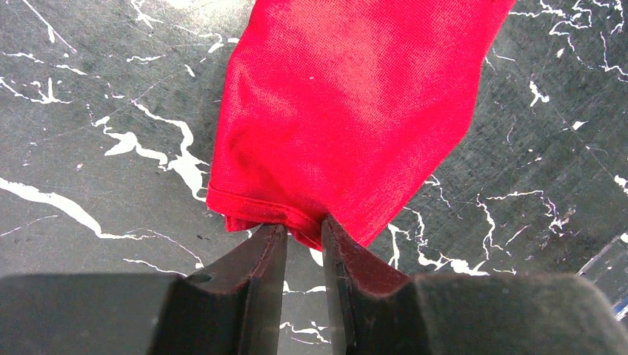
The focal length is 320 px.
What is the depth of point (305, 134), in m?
0.115
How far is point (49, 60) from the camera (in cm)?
10.8
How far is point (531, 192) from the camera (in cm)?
17.8
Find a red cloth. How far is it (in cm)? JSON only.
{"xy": [352, 81], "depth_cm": 11.2}
